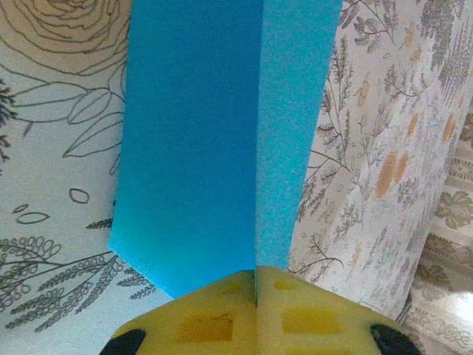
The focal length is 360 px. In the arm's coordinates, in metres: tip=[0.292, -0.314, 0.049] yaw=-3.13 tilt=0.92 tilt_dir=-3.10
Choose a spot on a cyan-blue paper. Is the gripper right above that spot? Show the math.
Cyan-blue paper: pixel (236, 9)
Spot straight below the gripper: (174, 240)
Error right in the picture: about 0.009 m
Error up in the picture: about 0.067 m
Picture right, in the arm's axes = (cos(yaw), sin(yaw)) = (cos(-3.13), sin(-3.13)) = (-1.000, -0.012)
Picture up, in the arm's axes = (-sin(yaw), cos(yaw)) = (0.012, -1.000)
Move = error right * picture right + error up * picture up = 0.009 * (-1.000, -0.012) + 0.067 * (0.012, -1.000) = (-0.008, -0.067) m
New position = tip + move = (0.292, -0.314) + (-0.008, -0.067) = (0.284, -0.381) m
Length of the move = sqrt((-0.008)^2 + (-0.067)^2) = 0.067 m
Lined up (within 0.02 m)? 0.067 >= 0.02, so no
